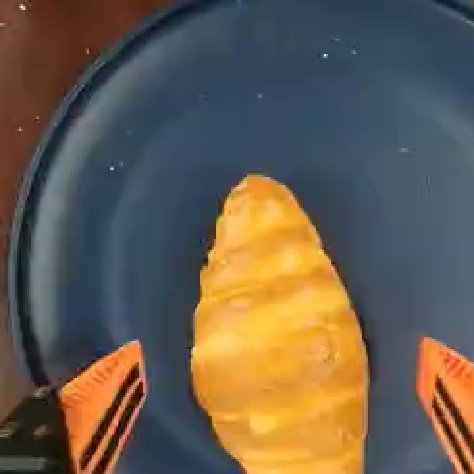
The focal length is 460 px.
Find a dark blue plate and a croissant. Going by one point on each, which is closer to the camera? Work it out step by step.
Dark blue plate: at (447, 168), depth: about 20.0 cm
Croissant: at (276, 361), depth: about 16.2 cm
Compare the depths: 16.2 < 20.0
Answer: croissant
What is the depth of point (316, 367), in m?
0.16
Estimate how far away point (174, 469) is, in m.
0.20
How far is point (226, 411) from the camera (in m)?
0.17
